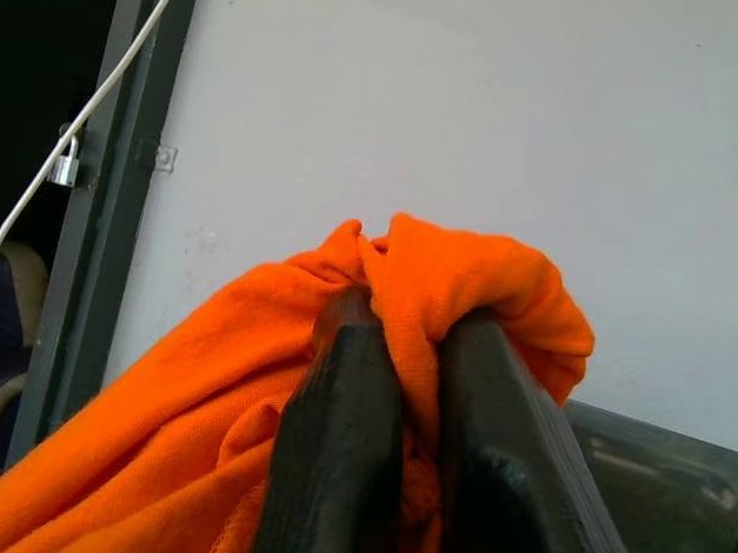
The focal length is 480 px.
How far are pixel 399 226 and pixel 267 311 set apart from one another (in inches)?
1.53

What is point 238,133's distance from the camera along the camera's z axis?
614mm

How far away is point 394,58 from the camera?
539 millimetres

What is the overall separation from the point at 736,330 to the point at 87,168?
75.9 centimetres

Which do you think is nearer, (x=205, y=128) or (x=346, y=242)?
(x=346, y=242)

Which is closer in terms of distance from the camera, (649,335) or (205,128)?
(649,335)

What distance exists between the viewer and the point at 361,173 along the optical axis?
54.9 cm

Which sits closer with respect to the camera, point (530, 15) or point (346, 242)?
point (346, 242)

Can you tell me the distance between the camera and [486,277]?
0.07 m

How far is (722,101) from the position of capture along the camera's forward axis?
0.42m

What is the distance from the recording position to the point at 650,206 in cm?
43.9

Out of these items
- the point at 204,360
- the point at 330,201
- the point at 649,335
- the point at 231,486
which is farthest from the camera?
the point at 330,201

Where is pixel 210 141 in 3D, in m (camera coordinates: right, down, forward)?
(-0.213, -0.181, 0.631)

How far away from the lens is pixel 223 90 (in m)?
0.62

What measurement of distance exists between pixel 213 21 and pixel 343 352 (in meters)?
0.71

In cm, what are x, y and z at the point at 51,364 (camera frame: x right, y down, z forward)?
(-43.8, 12.1, 65.2)

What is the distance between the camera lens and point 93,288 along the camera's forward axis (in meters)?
0.65

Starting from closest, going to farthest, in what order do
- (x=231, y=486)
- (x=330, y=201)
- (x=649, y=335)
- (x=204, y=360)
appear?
(x=231, y=486) < (x=204, y=360) < (x=649, y=335) < (x=330, y=201)

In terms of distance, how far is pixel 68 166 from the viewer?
2.053 feet

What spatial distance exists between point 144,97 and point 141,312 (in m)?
0.29

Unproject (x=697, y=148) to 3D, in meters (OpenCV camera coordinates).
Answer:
(0.299, -0.116, 0.426)

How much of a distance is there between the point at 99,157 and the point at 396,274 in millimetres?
686

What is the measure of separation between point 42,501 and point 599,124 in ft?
1.66
